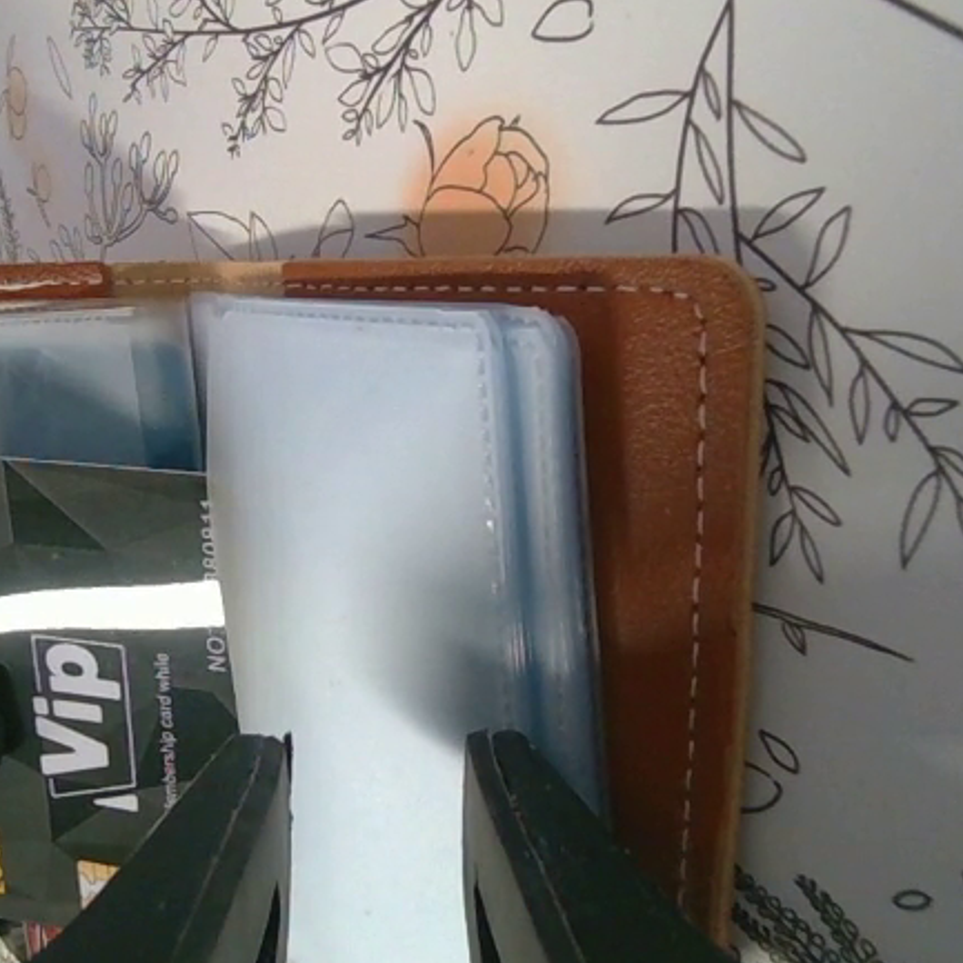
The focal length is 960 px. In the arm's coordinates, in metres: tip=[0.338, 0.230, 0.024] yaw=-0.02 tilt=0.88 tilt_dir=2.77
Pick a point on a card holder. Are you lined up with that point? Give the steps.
Card holder: pixel (659, 314)
Going straight down, the gripper lands at: (449, 757)
Gap right in the image ≈ 0.021 m
Gap up in the image ≈ 0.045 m
Image right, in the arm's axes = (cos(yaw), sin(yaw)) = (cos(-0.02), sin(-0.02)) = (1.000, -0.020)
Image up, in the arm's axes = (-sin(yaw), cos(yaw)) = (0.020, 1.000)
Move = gap right × image right + gap up × image up = 0.021 × (1.000, -0.020) + 0.045 × (0.020, 1.000) = (0.022, 0.045) m
Goal = tip + move = (0.338, 0.230) + (0.022, 0.045) = (0.360, 0.275) m
Length of the move = √(0.022² + 0.045²) = 0.050 m
Lined up (within 0.02 m)? 0.050 ≥ 0.02, so no
